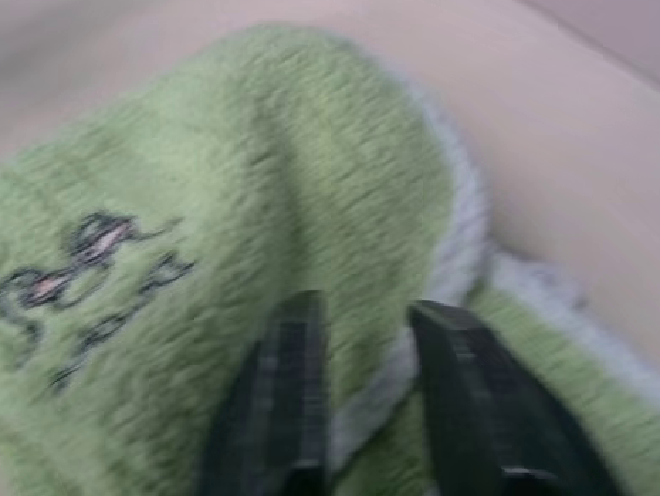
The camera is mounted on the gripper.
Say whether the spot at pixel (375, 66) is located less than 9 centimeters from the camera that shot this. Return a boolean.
false
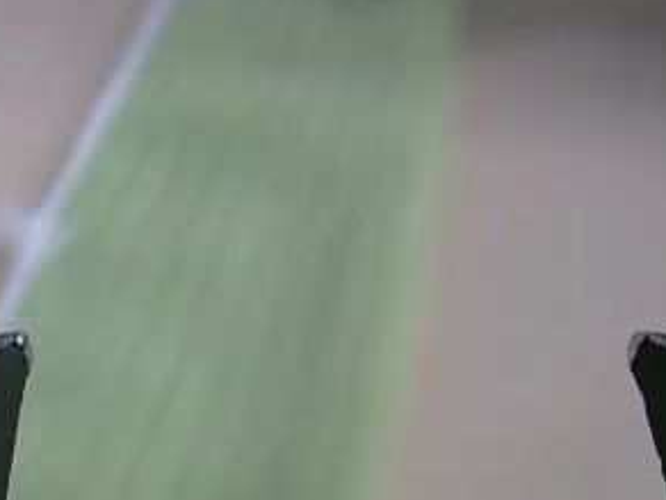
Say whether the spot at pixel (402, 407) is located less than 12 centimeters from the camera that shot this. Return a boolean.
false
